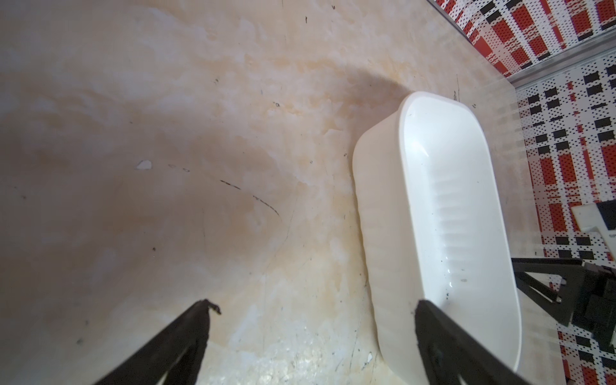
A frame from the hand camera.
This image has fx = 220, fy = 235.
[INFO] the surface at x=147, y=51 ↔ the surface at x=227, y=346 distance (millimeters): 175
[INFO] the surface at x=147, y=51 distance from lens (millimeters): 130
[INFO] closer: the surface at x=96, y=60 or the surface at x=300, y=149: surface at x=96, y=60
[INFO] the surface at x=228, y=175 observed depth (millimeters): 146
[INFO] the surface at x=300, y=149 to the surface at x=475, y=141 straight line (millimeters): 197
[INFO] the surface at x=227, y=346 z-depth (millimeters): 132
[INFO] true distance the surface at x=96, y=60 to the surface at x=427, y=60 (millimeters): 380
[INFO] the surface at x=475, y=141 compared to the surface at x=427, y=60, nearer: surface at x=475, y=141
